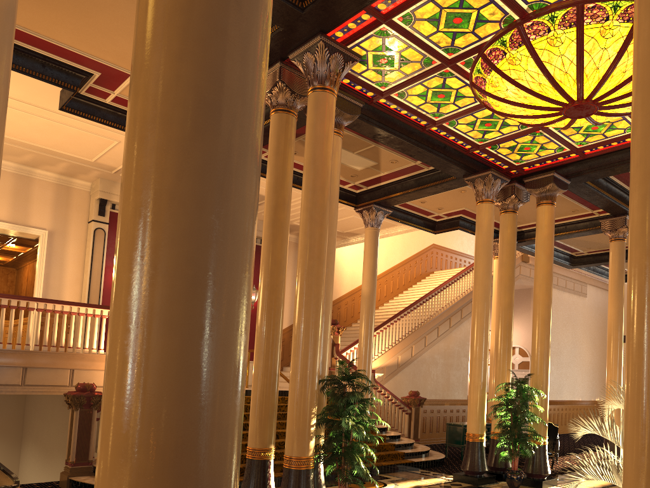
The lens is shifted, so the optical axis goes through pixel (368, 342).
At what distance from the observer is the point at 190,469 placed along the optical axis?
130 cm

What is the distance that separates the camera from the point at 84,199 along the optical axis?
43.8 ft

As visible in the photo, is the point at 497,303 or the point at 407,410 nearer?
the point at 497,303

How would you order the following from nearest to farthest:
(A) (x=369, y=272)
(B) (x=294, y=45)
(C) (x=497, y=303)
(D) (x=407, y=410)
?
(B) (x=294, y=45) < (C) (x=497, y=303) < (A) (x=369, y=272) < (D) (x=407, y=410)

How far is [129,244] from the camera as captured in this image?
1.33 meters

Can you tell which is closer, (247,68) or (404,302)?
(247,68)

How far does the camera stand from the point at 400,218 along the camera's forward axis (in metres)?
14.1

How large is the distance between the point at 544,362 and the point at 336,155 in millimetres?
5489

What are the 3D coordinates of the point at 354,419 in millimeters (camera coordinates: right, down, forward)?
(-165, 987, 7058)

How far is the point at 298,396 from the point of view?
21.3 ft

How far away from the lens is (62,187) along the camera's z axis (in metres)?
13.0

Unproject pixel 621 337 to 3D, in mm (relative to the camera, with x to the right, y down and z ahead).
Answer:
(5884, -124, 12823)

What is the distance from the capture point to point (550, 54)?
6.64 meters

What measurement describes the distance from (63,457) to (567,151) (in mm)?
13412

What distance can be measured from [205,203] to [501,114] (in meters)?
7.90

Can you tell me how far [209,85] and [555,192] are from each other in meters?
10.3

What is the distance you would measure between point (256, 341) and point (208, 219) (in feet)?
19.5

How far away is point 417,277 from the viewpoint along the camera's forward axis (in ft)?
71.5

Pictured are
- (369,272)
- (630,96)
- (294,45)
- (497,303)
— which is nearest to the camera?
(294,45)

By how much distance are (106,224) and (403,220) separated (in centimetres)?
731

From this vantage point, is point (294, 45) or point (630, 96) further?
point (630, 96)

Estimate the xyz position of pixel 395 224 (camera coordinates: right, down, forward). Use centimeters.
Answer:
(73, -337, 1578)

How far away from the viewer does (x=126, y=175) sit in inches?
53.8
